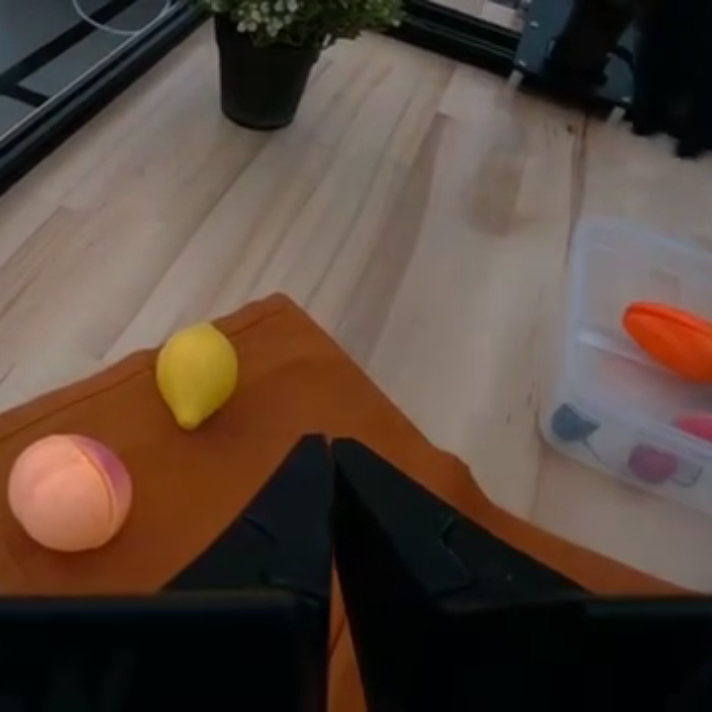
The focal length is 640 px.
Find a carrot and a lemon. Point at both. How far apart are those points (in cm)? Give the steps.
Carrot: at (689, 345), depth ≈ 41.1 cm
Lemon: at (196, 364), depth ≈ 33.0 cm
Gap across the image ≈ 30.8 cm
Depth gap = 41.1 − 33.0 = 8.1 cm
Distance = √(gap across the image² + depth gap²) = √(30.8² + 8.1²) = 31.8 cm
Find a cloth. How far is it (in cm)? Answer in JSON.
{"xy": [305, 394], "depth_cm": 37.3}
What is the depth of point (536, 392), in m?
0.408
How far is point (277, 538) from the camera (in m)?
0.069
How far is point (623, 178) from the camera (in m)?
0.587
